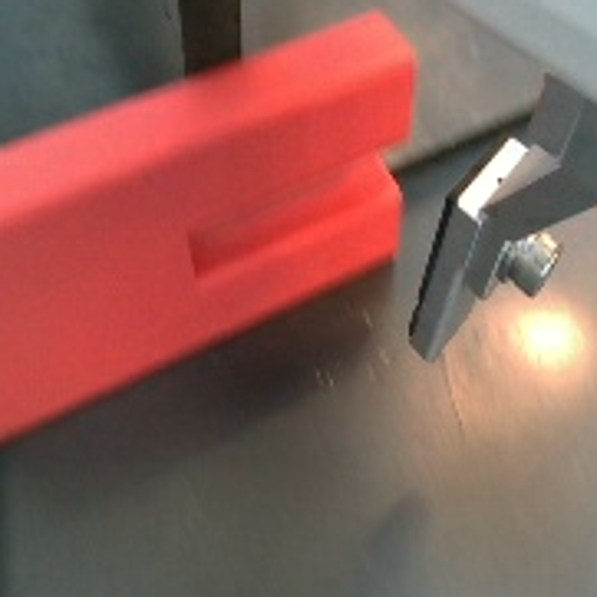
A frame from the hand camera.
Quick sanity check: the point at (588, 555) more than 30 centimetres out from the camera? no
